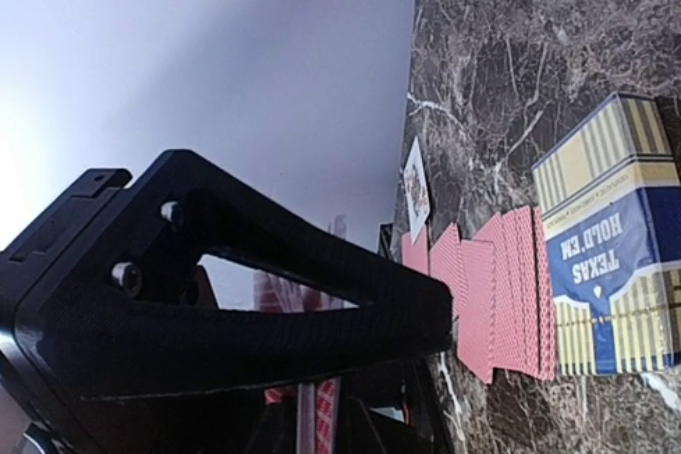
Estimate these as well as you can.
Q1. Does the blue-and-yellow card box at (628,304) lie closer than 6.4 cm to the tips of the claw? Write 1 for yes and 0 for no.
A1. 0

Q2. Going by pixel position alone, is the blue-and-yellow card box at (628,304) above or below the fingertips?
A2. above

